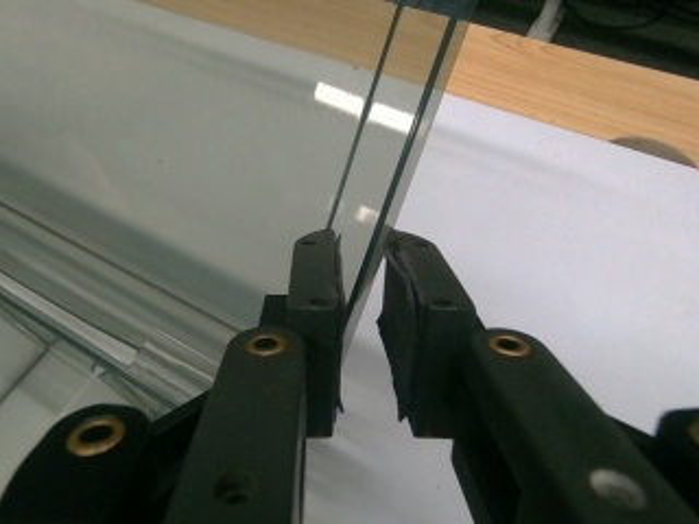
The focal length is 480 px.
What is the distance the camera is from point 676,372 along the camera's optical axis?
0.159 metres

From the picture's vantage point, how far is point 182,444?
6.5 cm

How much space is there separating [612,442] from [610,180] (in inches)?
6.94

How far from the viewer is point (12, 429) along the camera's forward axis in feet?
0.463

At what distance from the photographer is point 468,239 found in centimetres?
18.6

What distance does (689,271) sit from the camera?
180mm

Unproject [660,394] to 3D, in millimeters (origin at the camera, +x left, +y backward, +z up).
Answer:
(-98, -155, -42)

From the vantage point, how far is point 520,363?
0.070m

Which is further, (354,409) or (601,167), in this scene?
(601,167)

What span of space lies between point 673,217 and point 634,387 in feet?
0.257

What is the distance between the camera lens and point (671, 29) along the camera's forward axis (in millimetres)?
1484

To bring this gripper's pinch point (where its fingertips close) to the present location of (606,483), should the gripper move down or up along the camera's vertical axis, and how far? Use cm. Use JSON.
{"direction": "down", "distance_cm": 1.6}

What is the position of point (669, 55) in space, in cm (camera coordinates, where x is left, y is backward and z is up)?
(-91.9, -141.3, 59.5)

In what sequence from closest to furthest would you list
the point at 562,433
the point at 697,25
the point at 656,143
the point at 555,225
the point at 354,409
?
the point at 562,433 → the point at 354,409 → the point at 555,225 → the point at 656,143 → the point at 697,25

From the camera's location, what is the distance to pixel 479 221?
0.191m

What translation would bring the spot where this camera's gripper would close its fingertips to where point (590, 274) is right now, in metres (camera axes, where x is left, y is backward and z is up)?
(-0.086, -0.066, 0.002)

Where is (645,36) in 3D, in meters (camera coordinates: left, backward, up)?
(-0.883, -1.464, 0.678)

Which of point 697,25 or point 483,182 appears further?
point 697,25

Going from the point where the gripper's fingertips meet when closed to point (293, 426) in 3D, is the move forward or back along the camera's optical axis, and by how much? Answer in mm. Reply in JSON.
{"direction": "back", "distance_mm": 56}

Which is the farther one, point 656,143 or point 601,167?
point 656,143

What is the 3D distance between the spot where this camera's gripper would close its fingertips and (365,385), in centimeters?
5.3

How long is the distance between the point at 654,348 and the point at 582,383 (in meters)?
0.030

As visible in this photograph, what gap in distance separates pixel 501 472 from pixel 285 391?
3.1 cm

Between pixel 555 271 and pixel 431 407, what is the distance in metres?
0.114

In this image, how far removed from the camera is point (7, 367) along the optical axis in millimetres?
145

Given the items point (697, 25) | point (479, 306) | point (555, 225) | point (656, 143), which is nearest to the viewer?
point (479, 306)
